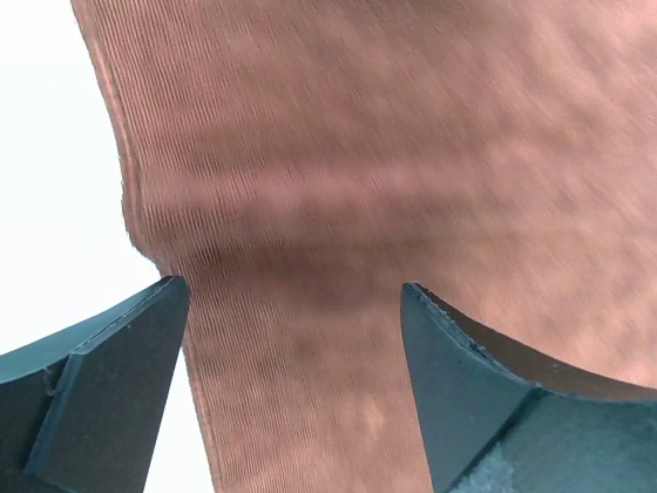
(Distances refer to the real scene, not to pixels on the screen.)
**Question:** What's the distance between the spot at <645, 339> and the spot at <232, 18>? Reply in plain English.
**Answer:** That's roughly 20.6 centimetres.

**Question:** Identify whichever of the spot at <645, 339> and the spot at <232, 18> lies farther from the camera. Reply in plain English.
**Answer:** That would be the spot at <645, 339>.

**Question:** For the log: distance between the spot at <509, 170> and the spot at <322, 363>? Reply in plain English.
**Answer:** Somewhere around 10.2 centimetres.

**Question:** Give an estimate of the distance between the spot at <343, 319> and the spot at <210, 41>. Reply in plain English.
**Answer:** My estimate is 10.9 centimetres.

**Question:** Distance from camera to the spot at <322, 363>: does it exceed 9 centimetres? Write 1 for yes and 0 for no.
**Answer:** 1

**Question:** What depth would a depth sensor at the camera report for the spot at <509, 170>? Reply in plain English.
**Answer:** Maybe 16.8 centimetres.

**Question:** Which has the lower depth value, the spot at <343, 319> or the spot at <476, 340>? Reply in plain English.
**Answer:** The spot at <476, 340>.

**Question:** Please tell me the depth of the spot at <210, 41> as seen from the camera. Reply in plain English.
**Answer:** Maybe 13.8 centimetres.

